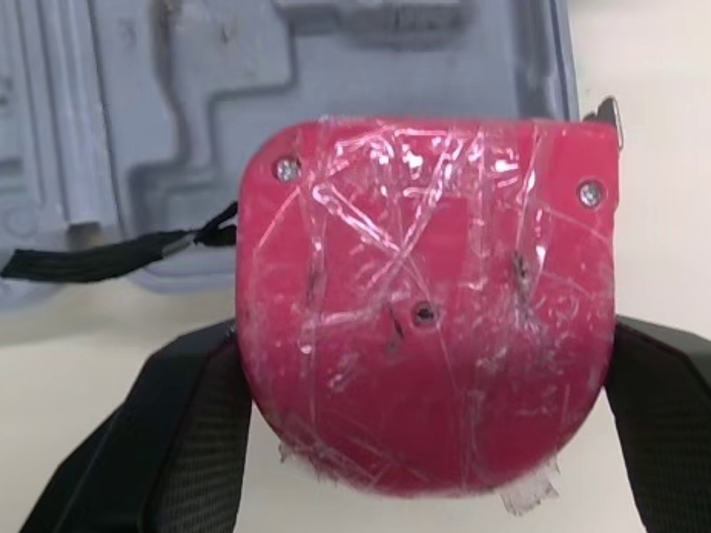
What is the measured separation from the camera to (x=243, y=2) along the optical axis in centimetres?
15.1

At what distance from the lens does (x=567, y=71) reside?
5.75 inches

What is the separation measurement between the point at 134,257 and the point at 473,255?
0.234 feet

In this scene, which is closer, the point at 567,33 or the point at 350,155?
the point at 350,155

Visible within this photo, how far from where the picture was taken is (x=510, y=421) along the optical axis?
84 mm

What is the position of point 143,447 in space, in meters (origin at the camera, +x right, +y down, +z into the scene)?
(-0.022, 0.019, 0.063)

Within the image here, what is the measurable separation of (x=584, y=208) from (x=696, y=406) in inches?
1.27

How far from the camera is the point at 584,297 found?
8.6cm

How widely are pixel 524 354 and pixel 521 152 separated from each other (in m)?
0.030

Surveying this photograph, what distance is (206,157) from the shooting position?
0.497 ft

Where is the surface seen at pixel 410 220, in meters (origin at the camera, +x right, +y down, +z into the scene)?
(0.008, -0.007, 0.087)

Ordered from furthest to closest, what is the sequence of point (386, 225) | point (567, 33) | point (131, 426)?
point (567, 33) → point (386, 225) → point (131, 426)

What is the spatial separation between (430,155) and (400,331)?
1.03 inches

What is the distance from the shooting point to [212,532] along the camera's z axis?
2.91 inches

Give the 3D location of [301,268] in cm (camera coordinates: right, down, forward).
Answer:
(-0.8, 0.0, 8.7)

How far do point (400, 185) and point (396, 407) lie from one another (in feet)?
0.105

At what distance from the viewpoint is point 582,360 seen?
3.35 inches

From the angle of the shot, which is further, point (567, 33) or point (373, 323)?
point (567, 33)

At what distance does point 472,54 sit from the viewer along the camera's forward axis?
15.4 cm

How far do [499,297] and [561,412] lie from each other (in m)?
0.019

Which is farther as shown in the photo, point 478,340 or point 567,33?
point 567,33

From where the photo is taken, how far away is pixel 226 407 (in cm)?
8.3

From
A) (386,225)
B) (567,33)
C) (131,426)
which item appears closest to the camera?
(131,426)
